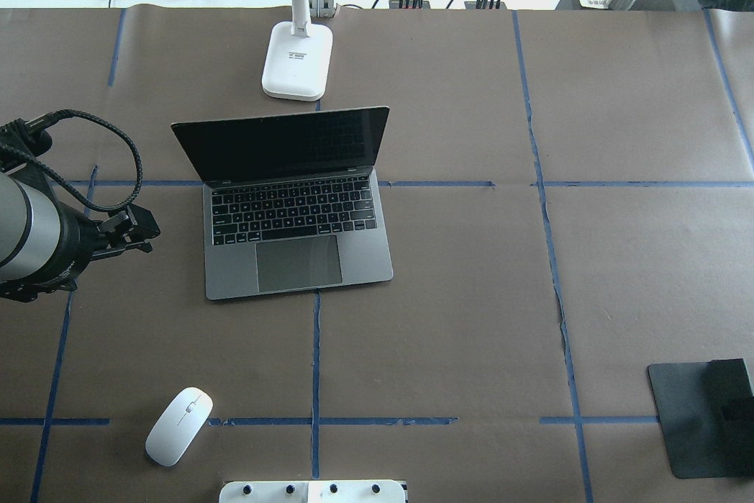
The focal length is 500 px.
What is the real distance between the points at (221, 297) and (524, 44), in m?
0.775
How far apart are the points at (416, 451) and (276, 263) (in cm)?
36.0
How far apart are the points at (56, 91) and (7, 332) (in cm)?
46.7
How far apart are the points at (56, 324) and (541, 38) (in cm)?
104.2
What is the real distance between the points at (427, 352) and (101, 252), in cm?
51.1
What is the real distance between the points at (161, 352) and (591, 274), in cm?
71.3
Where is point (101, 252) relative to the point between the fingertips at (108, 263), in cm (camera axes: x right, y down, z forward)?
3.0, -1.3, -8.2
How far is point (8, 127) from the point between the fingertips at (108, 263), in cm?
19.1
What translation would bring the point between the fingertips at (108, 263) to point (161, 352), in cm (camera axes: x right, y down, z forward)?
-1.5, 15.0, 22.5
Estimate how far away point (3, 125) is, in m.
0.413
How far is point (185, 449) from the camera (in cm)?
73.5
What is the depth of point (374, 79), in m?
0.979
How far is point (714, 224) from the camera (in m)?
0.876
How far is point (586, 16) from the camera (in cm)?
103.7
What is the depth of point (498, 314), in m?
0.820
